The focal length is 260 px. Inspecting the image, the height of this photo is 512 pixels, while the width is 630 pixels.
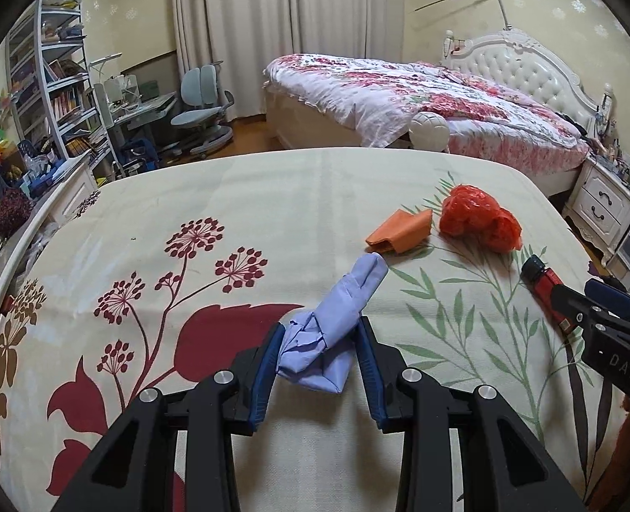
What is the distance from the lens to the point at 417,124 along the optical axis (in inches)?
18.94

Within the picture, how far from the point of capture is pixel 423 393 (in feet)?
0.211

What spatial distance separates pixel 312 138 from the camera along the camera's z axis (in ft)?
3.604

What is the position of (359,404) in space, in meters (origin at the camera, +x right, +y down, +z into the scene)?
(0.023, 0.077, 0.117)

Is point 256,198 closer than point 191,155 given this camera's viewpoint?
Yes

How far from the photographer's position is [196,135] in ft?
7.002

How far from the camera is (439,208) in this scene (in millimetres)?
230

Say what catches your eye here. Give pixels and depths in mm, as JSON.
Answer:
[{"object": "crumpled light-blue wad", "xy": [349, 293], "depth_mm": 122}, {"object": "floral bed cover", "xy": [240, 192], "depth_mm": 266}, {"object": "desk chair", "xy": [202, 104], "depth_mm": 1942}]

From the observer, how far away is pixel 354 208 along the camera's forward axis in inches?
9.14

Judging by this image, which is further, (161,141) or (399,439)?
(161,141)

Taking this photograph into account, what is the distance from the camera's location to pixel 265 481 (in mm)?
88

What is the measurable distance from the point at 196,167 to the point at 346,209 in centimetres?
23.6

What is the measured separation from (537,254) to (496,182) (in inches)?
5.41

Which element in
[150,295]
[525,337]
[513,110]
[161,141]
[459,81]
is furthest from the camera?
[161,141]

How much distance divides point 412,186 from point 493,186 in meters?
0.127

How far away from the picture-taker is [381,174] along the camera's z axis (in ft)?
0.913

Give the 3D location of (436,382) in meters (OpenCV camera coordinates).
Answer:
(0.039, 0.040, 0.068)

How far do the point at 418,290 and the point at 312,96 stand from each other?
38.06 inches
